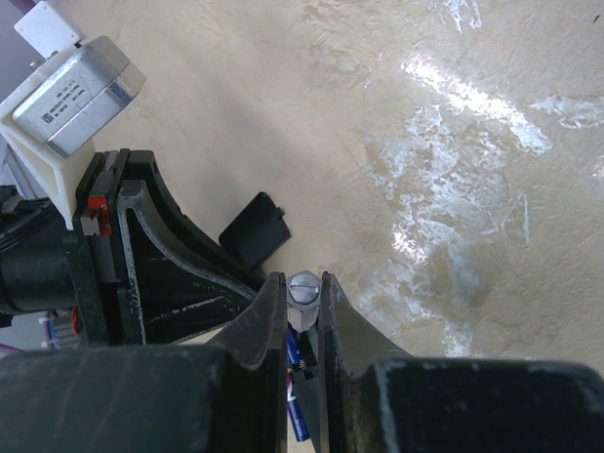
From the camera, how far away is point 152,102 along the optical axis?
35.5 centimetres

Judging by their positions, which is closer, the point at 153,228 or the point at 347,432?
the point at 347,432

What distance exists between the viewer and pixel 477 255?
0.18 metres

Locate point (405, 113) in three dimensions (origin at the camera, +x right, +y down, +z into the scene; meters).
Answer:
(0.056, -0.061, 0.207)

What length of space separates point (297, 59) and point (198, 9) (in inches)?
4.78

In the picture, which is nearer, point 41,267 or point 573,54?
point 573,54

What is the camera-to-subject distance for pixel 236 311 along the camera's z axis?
0.24 m

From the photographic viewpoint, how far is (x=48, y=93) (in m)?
0.14

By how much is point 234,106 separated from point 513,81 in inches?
7.38

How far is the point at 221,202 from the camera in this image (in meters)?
0.30

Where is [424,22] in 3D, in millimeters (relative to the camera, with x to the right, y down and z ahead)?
(64, -106, 200)

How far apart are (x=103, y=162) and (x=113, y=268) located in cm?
6.2

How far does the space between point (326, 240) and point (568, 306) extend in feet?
0.42

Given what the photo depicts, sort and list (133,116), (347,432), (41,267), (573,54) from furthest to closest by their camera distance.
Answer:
(133,116) → (41,267) → (573,54) → (347,432)

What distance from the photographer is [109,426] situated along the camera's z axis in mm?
30

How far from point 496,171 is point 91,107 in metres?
0.17

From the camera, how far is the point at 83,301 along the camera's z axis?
184mm

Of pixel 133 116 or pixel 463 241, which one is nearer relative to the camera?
pixel 463 241

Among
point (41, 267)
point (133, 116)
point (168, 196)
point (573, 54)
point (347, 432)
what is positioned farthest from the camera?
point (133, 116)

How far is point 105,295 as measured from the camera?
19.2cm

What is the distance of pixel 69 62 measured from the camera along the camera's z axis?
0.440 ft

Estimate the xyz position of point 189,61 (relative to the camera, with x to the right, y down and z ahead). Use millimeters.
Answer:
(-93, -137, 321)

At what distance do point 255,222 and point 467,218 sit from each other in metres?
0.14
